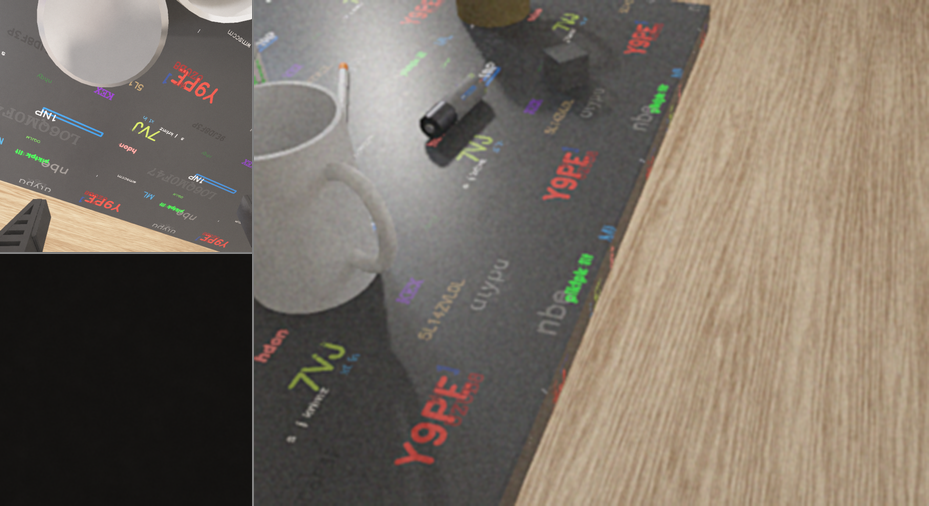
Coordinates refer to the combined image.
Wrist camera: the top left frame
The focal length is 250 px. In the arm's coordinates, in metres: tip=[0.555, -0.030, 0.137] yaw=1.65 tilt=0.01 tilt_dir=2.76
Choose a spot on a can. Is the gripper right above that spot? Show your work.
Can: at (103, 38)
Spot straight below the gripper: (129, 65)
Offset right in the picture: about -0.019 m
Offset up in the picture: about 0.061 m
Picture right, in the arm's axes = (cos(yaw), sin(yaw)) = (cos(1.65), sin(1.65)) = (-0.079, 0.997)
Picture up, in the arm's axes = (-sin(yaw), cos(yaw)) = (-0.997, -0.079)
Move = offset right * picture right + offset up * picture up = -0.019 * (-0.079, 0.997) + 0.061 * (-0.997, -0.079) = (-0.059, -0.024) m
Target = tip + move = (0.555, -0.030) + (-0.059, -0.024) = (0.496, -0.054) m
Length of the move = sqrt((-0.059)^2 + (-0.024)^2) = 0.064 m
Lined up (within 0.02 m)? 0.064 >= 0.02, so no
